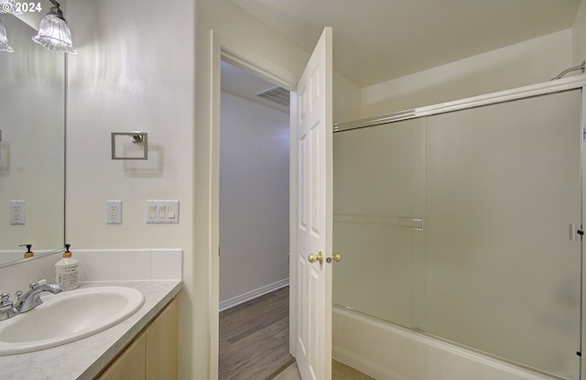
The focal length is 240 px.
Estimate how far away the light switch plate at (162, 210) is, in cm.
119.1
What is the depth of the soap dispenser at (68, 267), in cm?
104.3
